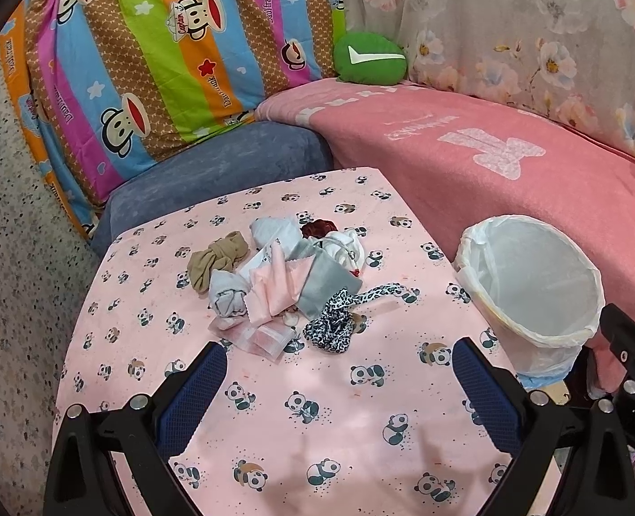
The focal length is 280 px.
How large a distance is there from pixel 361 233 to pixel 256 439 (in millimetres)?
313

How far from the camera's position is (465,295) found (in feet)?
0.992

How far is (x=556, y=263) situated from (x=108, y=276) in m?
0.852

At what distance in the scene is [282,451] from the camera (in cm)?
21.2

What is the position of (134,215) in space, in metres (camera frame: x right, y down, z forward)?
(-0.488, -0.112, 0.610)

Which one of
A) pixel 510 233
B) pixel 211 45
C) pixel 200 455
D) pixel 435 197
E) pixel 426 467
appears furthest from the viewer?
pixel 211 45

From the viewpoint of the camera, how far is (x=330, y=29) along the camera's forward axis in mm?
954

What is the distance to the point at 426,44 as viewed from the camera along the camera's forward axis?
0.847 metres

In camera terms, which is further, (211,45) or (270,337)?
(211,45)

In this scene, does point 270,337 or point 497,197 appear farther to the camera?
point 497,197

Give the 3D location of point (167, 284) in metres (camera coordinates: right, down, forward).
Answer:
(-0.244, 0.041, 0.400)

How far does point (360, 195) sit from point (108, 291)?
52.3 cm

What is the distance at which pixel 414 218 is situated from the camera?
0.424 meters

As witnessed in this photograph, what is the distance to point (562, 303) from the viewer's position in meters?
0.329

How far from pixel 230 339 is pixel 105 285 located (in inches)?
13.96

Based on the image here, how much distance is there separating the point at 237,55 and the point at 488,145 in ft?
2.966

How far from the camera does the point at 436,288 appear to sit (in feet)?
1.044

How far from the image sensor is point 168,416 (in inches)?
2.57

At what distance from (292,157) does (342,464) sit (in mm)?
780

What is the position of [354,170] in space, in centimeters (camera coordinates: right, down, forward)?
(7.9, -19.0, 57.4)

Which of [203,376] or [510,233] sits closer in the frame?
[203,376]

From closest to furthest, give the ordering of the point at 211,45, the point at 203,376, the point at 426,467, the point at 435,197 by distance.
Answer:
the point at 203,376
the point at 426,467
the point at 435,197
the point at 211,45

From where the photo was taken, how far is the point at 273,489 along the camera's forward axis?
18.4 centimetres
